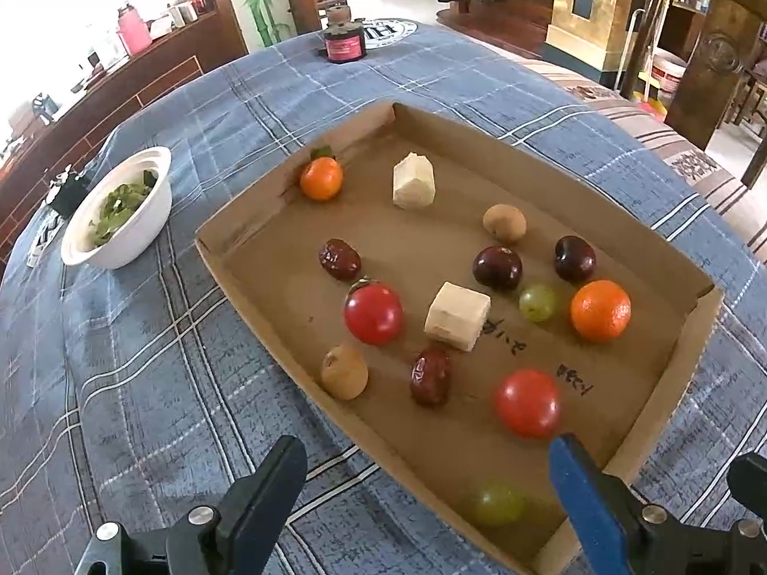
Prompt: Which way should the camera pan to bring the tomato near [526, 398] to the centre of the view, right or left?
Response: right

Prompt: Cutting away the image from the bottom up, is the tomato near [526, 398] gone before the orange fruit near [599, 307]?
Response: yes

